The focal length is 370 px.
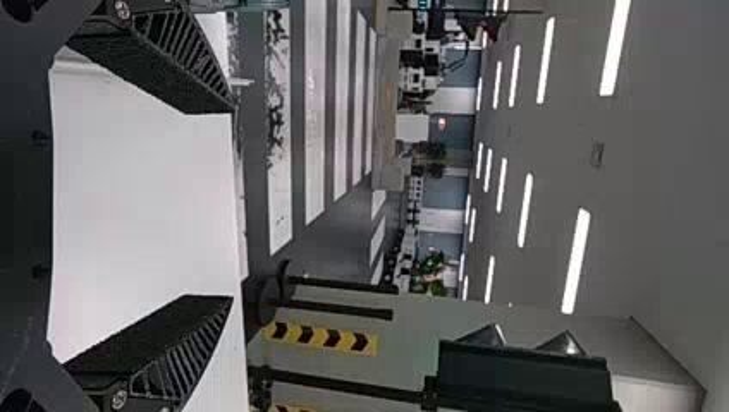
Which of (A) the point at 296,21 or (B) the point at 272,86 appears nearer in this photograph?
(B) the point at 272,86

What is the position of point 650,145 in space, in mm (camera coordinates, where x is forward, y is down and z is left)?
(2820, -454, -2184)

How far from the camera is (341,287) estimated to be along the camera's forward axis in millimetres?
2849

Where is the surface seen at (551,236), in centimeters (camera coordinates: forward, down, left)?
(491.3, 42.2, -246.4)

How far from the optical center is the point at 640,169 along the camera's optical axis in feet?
9.620

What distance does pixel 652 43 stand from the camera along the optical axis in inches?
114.89

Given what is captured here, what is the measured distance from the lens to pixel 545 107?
18.275 feet

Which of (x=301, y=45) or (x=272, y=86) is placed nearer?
(x=272, y=86)

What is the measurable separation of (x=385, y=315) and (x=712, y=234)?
6.456 ft

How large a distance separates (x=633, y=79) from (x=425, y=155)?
889.1 cm

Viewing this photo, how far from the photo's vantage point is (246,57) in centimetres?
208.6

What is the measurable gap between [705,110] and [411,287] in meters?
8.677

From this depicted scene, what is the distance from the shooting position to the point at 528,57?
22.728ft

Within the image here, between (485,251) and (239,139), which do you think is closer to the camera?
(239,139)

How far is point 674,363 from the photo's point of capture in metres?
2.329

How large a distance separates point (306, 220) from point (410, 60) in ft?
21.599

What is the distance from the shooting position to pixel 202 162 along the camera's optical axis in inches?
21.15

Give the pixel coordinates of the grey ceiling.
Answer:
(671, 198)
